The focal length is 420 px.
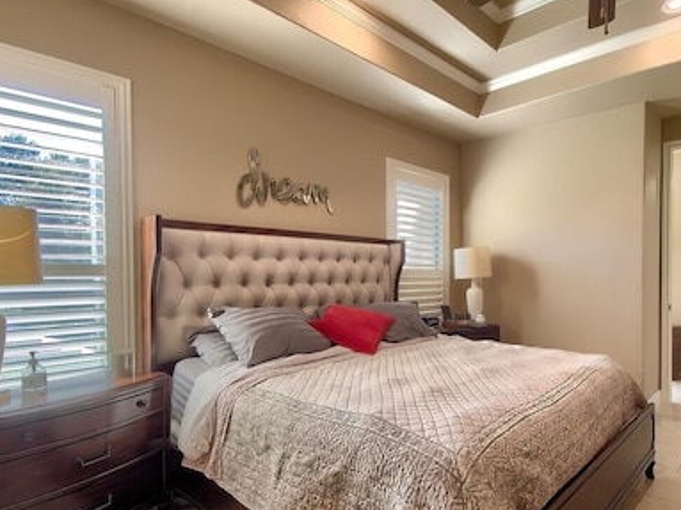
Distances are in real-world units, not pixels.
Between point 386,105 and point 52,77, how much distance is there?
2.33 m

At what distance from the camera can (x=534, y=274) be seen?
13.0 feet

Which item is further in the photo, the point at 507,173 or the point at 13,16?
the point at 507,173

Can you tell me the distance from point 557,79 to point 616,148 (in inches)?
32.2

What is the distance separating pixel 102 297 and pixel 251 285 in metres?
0.82

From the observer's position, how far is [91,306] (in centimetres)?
258

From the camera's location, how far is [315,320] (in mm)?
3021

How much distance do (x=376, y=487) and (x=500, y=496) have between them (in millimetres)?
380

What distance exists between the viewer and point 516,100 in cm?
359

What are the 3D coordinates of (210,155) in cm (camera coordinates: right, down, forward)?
(-80, -64, 303)

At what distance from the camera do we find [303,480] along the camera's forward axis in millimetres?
1514

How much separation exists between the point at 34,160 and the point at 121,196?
392 mm

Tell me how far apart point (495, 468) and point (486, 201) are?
3.68 metres

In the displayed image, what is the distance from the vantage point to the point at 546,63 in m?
3.30

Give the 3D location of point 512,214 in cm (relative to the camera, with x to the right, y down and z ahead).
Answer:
(183, -42, 419)

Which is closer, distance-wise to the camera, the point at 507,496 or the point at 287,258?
the point at 507,496

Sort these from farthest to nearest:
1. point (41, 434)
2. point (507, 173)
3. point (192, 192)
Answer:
point (507, 173) > point (192, 192) > point (41, 434)

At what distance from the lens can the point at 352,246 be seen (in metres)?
3.63

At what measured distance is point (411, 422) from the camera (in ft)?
4.53

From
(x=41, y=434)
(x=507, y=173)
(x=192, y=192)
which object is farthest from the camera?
(x=507, y=173)

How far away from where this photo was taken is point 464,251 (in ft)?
13.2

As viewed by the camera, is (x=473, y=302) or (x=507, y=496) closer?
(x=507, y=496)

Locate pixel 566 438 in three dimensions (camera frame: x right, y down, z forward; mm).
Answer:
(892, 721, 1495)
